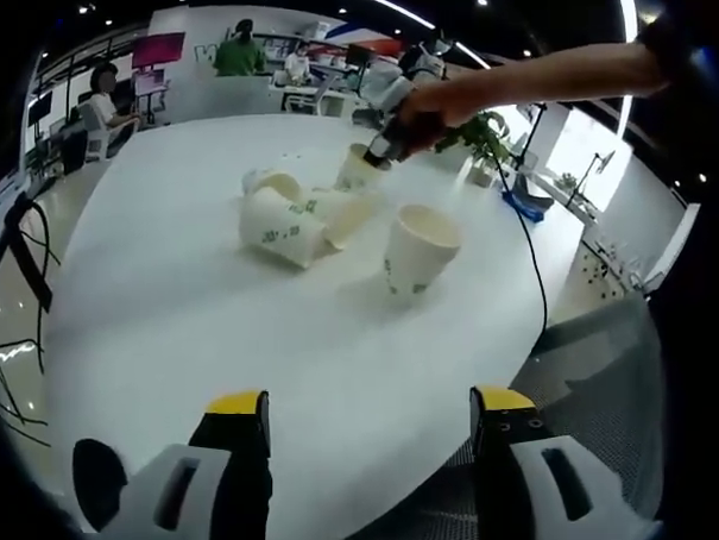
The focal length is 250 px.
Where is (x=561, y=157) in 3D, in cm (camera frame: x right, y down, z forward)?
(376.1, -214.6, 322.3)

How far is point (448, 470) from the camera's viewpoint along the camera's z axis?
0.158 metres

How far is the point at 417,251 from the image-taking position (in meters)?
0.213

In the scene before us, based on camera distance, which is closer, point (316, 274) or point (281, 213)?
point (281, 213)

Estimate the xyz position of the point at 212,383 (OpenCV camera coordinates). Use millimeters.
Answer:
(-122, 92, 166)

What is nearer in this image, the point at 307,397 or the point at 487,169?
the point at 307,397

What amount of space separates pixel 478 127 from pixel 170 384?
0.950 metres

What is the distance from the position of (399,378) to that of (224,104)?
1.145m

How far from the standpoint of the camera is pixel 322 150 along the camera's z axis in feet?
2.010

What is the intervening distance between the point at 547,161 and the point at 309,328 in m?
5.274

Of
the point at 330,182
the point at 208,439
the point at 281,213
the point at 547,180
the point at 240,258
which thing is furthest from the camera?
the point at 547,180

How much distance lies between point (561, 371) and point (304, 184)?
55.5 centimetres

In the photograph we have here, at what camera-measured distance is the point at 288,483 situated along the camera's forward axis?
0.127 meters

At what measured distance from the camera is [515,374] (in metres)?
0.242

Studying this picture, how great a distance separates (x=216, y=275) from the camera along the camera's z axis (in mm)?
246

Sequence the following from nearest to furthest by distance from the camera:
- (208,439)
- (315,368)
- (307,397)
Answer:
1. (208,439)
2. (307,397)
3. (315,368)

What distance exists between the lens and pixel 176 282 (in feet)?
0.732

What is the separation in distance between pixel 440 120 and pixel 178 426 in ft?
1.468

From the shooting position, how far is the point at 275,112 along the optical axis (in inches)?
88.77

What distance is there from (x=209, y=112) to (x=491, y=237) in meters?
1.104

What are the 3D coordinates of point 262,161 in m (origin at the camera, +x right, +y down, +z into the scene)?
(-0.214, -0.237, 0.485)

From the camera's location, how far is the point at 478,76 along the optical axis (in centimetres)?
22.7

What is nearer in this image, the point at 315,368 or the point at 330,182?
the point at 315,368
